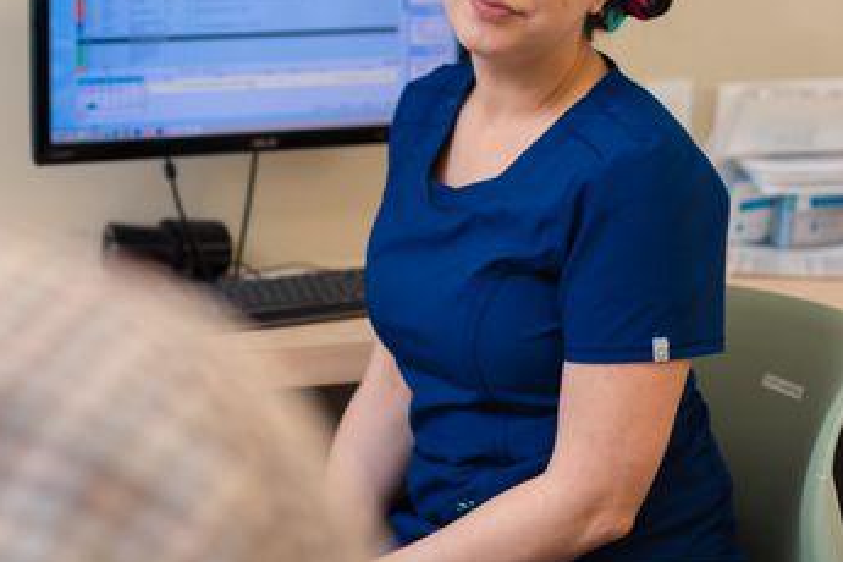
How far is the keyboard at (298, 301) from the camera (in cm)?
228.9
